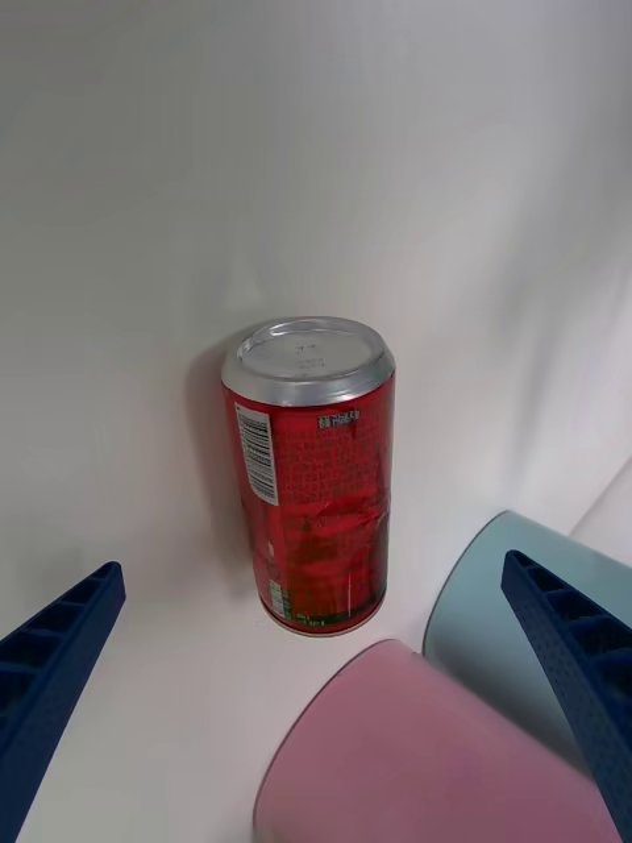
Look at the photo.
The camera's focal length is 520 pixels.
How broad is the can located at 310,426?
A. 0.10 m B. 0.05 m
B. 0.05 m
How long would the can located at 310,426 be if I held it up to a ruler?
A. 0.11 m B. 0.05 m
A. 0.11 m
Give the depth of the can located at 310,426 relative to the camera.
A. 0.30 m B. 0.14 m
B. 0.14 m
